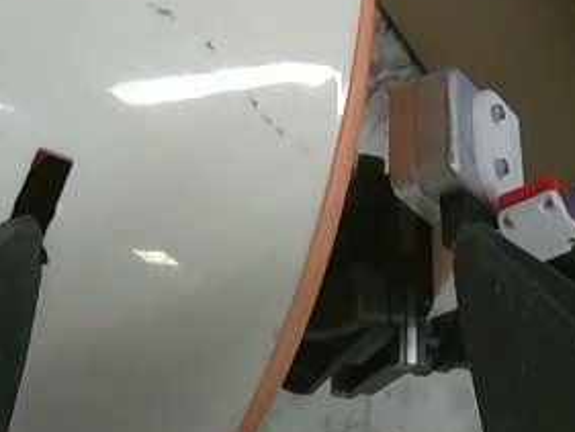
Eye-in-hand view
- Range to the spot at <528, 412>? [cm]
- 11.0 centimeters
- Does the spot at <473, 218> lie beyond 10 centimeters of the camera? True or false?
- true
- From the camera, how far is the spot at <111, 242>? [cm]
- 15.3 centimeters
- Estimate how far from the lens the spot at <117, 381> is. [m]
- 0.158 meters
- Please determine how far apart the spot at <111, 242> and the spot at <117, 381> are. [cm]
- 2.7 centimeters
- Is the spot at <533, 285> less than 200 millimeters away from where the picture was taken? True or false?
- true
